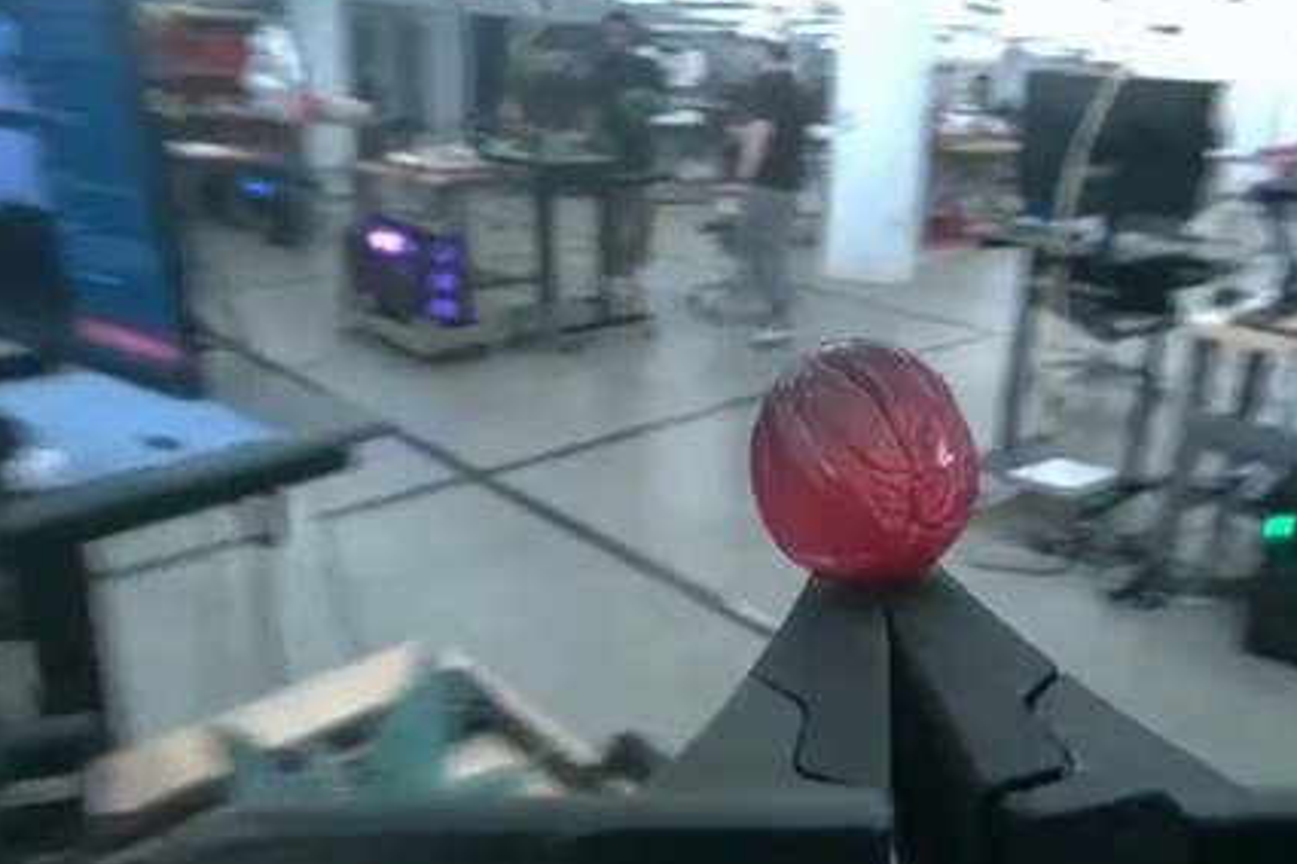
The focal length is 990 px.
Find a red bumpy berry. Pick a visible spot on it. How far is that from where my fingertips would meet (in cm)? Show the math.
Where the fingertips would meet: at (871, 583), depth ≈ 10.9 cm
Red bumpy berry: at (865, 462), depth ≈ 9.6 cm
Forward = object depth - fingertip depth = 9.6 - 10.9 = -1.3 cm
Right of the fingertips ≈ -0.2 cm
Down from the fingertips ≈ -1.4 cm
Straight-line distance = sqrt(forward^2 + right^2 + down^2) = sqrt((-1.3)^2 + (-0.2)^2 + (-1.4)^2) = 1.9 cm
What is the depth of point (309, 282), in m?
5.662
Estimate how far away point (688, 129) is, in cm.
566.6
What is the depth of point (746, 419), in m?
4.405
